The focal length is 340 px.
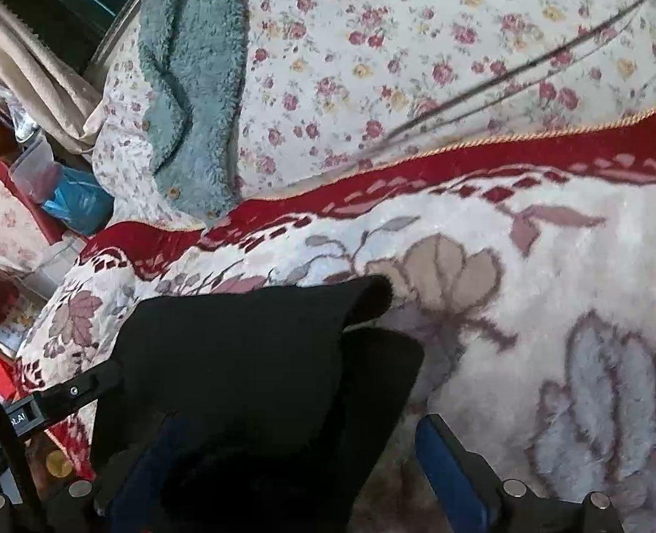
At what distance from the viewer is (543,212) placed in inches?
7.80

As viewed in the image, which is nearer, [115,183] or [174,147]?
[174,147]

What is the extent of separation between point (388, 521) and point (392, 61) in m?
0.443

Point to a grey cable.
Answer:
(504,78)

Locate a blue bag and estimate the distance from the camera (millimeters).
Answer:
(77, 198), 929 millimeters

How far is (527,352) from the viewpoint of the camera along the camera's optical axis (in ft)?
0.435

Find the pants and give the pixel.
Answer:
(246,377)

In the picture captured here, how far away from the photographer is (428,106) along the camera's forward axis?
1.147ft

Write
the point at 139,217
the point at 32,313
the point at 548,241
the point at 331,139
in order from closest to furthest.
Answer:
the point at 548,241 → the point at 331,139 → the point at 139,217 → the point at 32,313

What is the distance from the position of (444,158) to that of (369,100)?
12.4 cm

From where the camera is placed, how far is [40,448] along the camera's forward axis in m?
0.518

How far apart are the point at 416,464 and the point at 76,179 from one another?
4.323 feet

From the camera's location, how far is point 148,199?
730 mm

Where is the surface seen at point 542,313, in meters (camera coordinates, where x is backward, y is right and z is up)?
(-0.143, 0.108, -0.018)

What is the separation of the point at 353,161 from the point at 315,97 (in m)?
0.105

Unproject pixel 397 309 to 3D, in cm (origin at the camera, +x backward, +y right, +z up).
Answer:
(-19.6, 4.1, -2.4)

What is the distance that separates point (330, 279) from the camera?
0.848 feet

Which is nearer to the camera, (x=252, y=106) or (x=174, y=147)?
(x=252, y=106)

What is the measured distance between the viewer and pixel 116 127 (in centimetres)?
72.7

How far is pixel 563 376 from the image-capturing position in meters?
0.117
